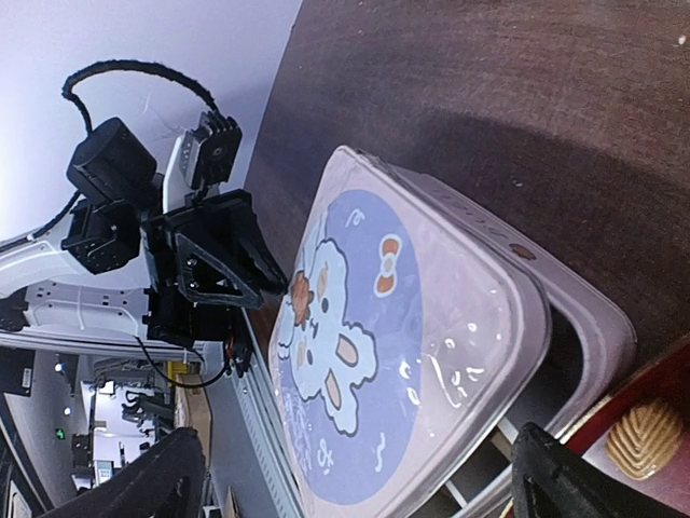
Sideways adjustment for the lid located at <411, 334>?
Right by 1.9 centimeters.
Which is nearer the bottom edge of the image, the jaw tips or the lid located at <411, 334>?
The jaw tips.
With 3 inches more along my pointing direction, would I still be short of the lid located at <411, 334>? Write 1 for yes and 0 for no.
0
